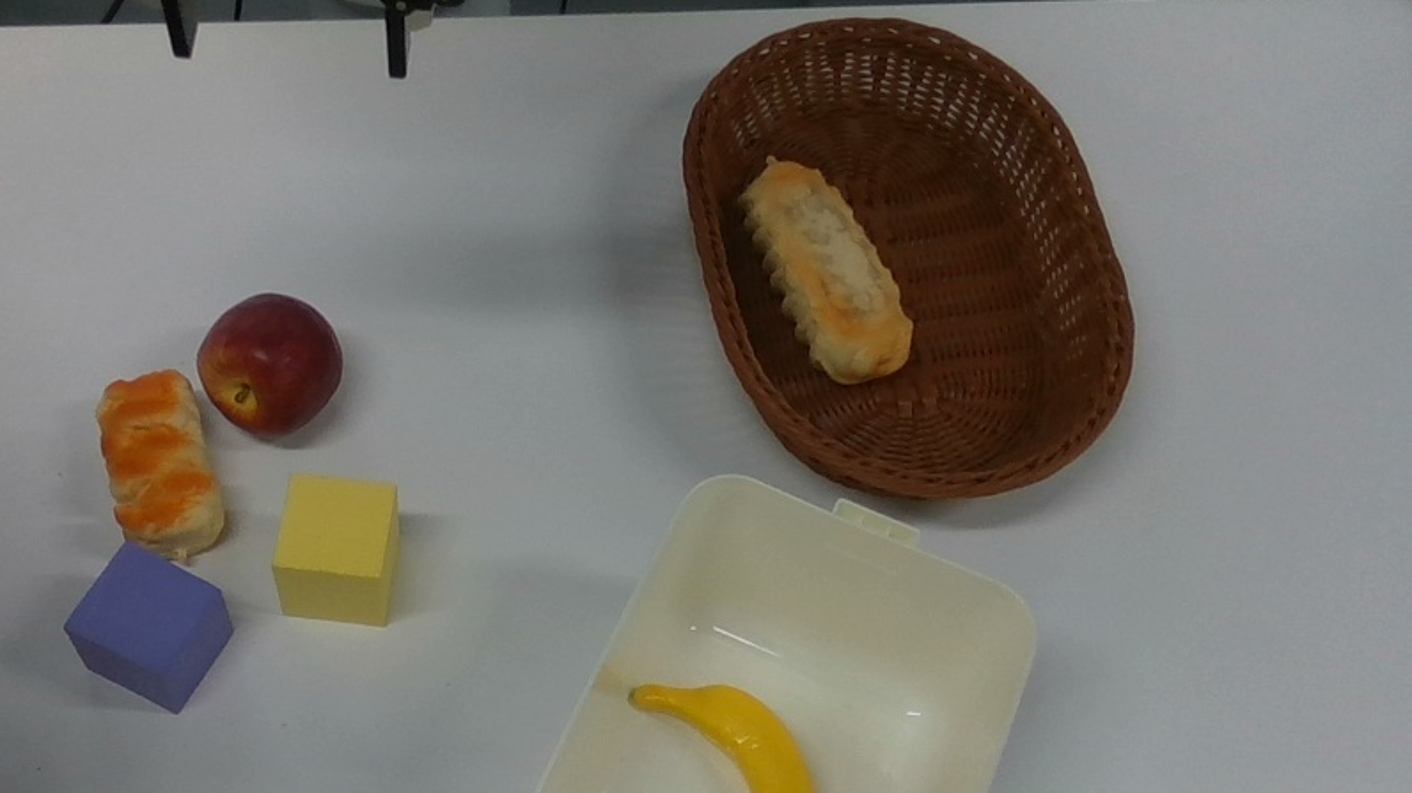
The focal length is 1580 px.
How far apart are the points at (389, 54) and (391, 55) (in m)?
0.001
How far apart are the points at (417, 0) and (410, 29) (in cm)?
1.7
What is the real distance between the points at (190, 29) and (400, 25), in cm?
9.5
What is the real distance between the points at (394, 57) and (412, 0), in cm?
3.2
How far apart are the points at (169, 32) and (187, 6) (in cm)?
1.5
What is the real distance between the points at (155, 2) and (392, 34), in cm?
10.0
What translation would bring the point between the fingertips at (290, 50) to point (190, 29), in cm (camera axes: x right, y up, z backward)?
-4.2, 0.8, 0.4
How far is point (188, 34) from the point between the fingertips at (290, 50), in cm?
4.3
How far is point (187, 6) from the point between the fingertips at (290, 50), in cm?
4.6
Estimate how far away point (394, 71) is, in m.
0.67
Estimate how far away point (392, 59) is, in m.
0.67
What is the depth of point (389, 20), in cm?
64.8
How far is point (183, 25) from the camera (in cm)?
67.0
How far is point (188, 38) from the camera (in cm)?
68.1
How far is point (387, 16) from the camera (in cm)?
64.7
